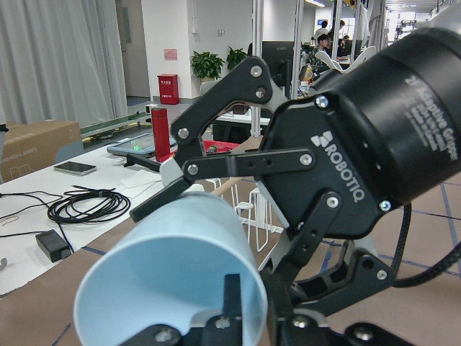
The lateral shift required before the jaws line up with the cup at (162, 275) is 2.1 in left.
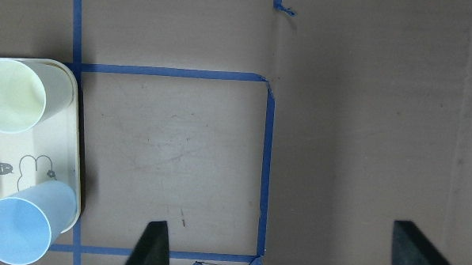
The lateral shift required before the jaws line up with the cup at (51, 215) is 9.2 in left.
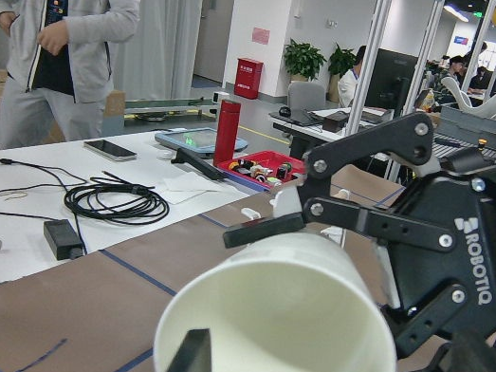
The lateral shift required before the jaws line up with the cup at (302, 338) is 0.5 in left.
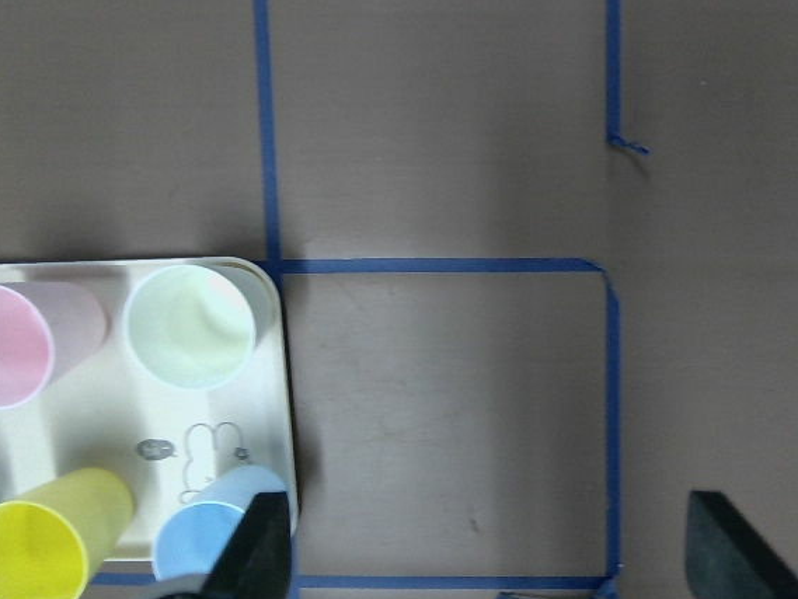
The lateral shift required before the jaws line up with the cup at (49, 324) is 9.7 in left.
